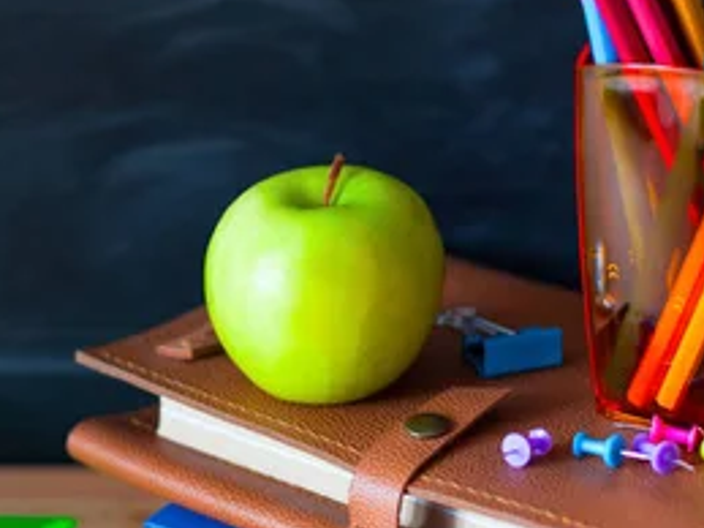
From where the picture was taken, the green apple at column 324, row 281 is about 885mm away.
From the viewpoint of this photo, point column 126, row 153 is 1045mm away.
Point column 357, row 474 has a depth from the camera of 859mm.
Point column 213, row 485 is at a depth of 895mm.
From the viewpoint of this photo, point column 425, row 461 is 859mm away.
